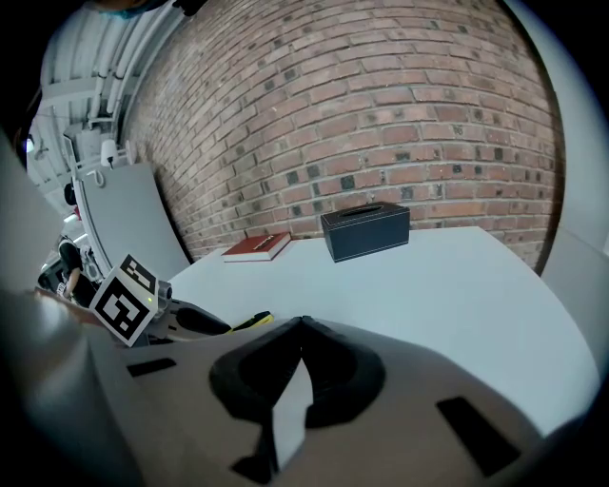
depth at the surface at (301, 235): 55.4 centimeters
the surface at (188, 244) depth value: 91.1 centimeters
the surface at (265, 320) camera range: 21.2 centimeters
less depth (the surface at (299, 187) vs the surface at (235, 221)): The surface at (299, 187)
